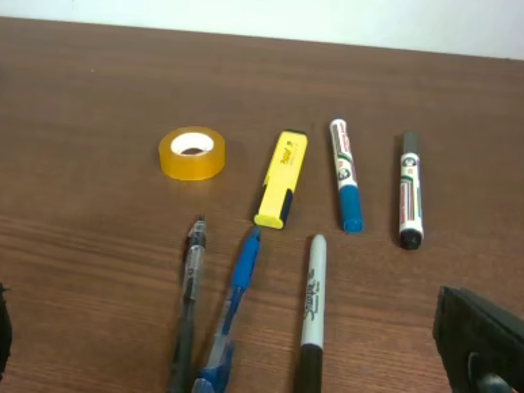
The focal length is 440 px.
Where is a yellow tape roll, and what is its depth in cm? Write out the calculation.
Position in the image: (192, 144)
Edges: (159, 153), (224, 153)
Apparent size = 224 - 159 = 65 px
Real size ~ 5.5 cm
Distance = focal length * real size / apparent size = 440 * 5.5 / 65 = 37.2 cm
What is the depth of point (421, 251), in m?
0.310
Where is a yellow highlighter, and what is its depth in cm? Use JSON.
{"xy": [286, 164], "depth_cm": 36.5}
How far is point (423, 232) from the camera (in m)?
0.306
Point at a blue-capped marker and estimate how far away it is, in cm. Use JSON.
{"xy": [345, 171], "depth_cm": 35.6}
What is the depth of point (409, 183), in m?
0.345
